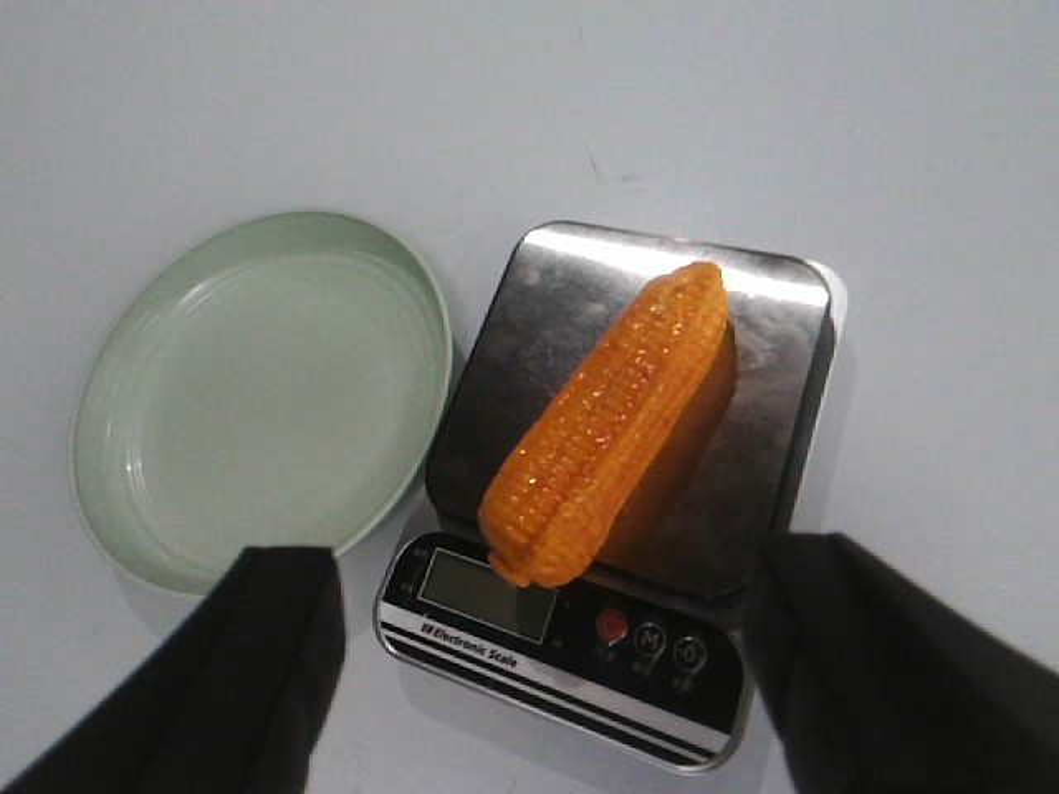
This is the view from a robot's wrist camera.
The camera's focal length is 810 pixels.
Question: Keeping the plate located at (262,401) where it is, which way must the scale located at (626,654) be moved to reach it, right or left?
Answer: left

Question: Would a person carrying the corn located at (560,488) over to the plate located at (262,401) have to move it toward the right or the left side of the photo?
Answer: left

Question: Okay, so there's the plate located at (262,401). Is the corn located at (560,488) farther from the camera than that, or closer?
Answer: closer

